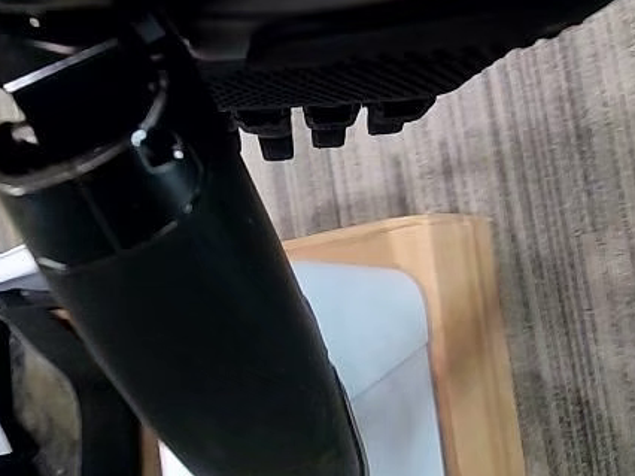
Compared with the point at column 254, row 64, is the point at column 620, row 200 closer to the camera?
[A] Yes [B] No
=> [B]
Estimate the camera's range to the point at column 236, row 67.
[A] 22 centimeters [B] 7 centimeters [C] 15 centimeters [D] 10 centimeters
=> [B]
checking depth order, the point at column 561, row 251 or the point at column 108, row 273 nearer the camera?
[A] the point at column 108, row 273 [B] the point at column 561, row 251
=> [A]
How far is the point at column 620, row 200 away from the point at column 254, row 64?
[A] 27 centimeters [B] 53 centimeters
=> [B]
